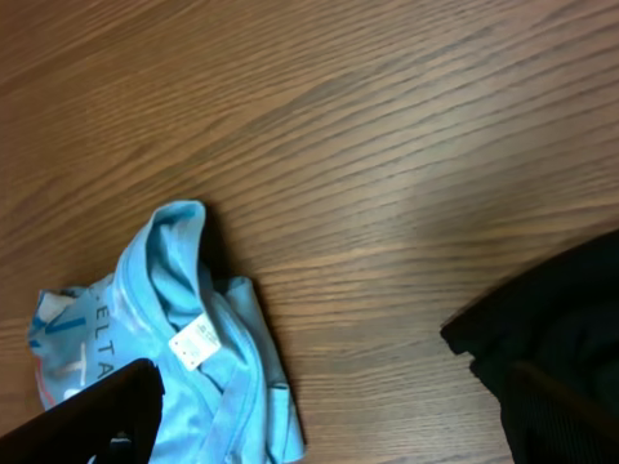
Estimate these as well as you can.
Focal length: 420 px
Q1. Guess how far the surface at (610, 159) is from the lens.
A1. 0.239 m

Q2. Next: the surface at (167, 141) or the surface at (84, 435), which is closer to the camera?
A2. The surface at (84, 435)

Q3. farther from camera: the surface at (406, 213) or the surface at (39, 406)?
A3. The surface at (39, 406)

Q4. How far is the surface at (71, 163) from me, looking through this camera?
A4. 0.372 m

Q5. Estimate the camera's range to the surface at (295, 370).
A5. 0.330 m

